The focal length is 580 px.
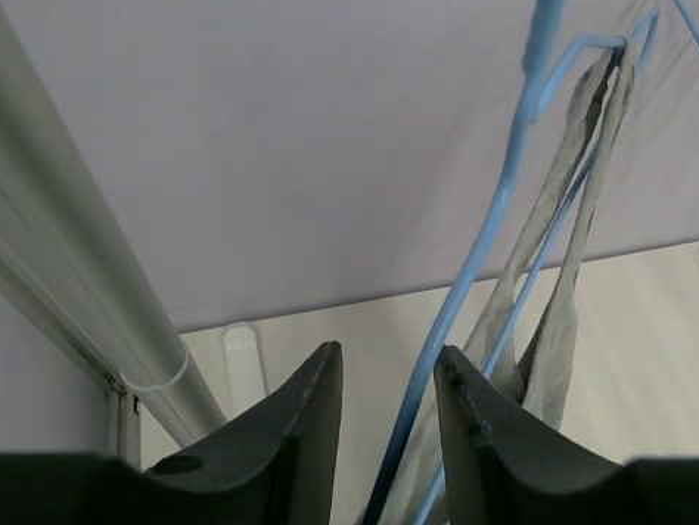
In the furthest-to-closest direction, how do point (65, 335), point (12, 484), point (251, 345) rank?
point (251, 345)
point (65, 335)
point (12, 484)

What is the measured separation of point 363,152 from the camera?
16.20 inches

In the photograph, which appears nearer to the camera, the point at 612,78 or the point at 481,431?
the point at 481,431

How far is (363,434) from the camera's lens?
511mm

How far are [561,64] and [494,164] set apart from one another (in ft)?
0.32

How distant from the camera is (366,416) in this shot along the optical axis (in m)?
0.52

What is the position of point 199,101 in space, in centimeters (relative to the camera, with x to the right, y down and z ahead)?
(-8.8, -9.5, 35.1)

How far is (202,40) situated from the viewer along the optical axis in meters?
0.32

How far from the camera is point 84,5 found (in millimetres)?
294

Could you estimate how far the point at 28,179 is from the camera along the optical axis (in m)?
0.11

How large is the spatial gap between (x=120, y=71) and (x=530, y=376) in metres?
0.27

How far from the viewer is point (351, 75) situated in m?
0.35

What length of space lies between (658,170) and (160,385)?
1.555 feet

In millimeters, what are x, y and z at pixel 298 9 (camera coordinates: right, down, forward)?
(-26, -134, 313)

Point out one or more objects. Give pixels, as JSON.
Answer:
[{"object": "blue wire hanger", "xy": [543, 14]}]

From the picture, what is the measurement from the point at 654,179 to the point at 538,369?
0.31 m

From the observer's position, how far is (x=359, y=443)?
1.662 ft

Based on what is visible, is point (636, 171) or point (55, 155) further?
point (636, 171)
